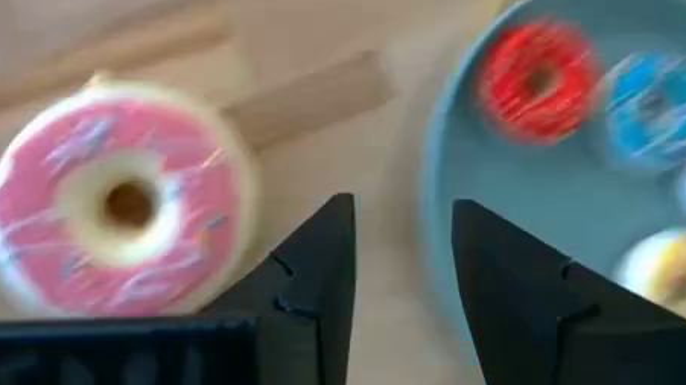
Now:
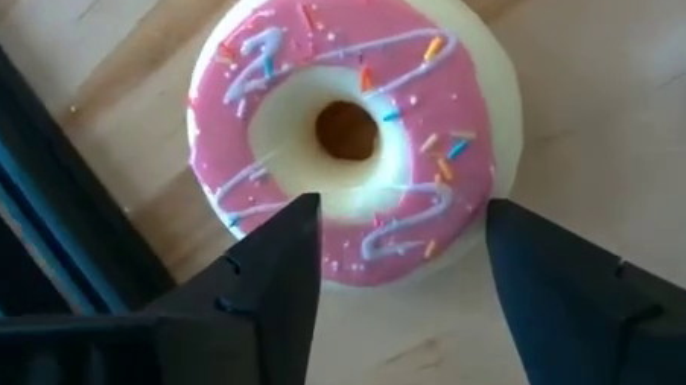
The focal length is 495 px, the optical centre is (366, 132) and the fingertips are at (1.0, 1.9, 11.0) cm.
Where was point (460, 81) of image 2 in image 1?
[224, 178]
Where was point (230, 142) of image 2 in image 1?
[37, 190]
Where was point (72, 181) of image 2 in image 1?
out of view
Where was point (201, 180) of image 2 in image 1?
out of view
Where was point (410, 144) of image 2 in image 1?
[183, 213]
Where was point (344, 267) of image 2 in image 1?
[107, 301]
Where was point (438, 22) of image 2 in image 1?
[221, 143]
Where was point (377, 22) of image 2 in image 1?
[184, 132]
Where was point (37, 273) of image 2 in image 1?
out of view
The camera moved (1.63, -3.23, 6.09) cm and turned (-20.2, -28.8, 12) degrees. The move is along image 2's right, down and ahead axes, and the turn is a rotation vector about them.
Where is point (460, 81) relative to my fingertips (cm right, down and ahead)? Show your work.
Match in image 1: (224, 178)
Lens distortion: small
Corrected for the turn = (224, 178) rotated by (20.2, 28.8, -12) degrees = (473, 1)
Parallax in y = 1 - 81 = -80 px
Pixels from centre = 1 - 132 = -131 px
Depth = (focal length * move down - pixels from centre * move ahead) / parallax = (495 * (-3.23) - (-131) * 6.09) / (-80) = (-1598.85 - (-797.79)) / (-80) = -801.06 / (-80) = 10.0 cm
Right of the camera = (x - centre x) * depth / focal length = (460 - 366) * 10.0 / 495 = 1.9 cm
Down from the camera = (y - centre y) * depth / focal length = (81 - 132) * 10.0 / 495 = -1.0 cm
Offset = (right, down, depth) - fingertips = (1.9, -1.0, 10.0) - (1.0, 1.9, 11.0) = (0.9, -2.9, -1.0) cm
Between the fingers? no
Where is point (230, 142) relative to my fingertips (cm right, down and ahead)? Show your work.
Match in image 1: (37, 190)
Lens distortion: small
Corrected for the turn = (37, 190) rotated by (20.2, 28.8, -12) degrees = (323, 49)
Parallax in x = 323 - 230 = 93 px
Pixels from centre = 323 - 366 = -43 px
Depth = (focal length * move right - pixels from centre * move ahead) / parallax = (495 * 1.63 - (-43) * 6.09) / 93 = (806.85 - (-261.87)) / 93 = 1068.72 / 93 = 11.5 cm
Right of the camera = (x - centre x) * depth / focal length = (230 - 366) * 11.5 / 495 = -3.2 cm
Down from the camera = (y - centre y) * depth / focal length = (142 - 132) * 11.5 / 495 = 0.2 cm
Offset = (right, down, depth) - fingertips = (-3.2, 0.2, 11.5) - (1.0, 1.9, 11.0) = (-4.2, -1.7, 0.5) cm
Between the fingers? maybe
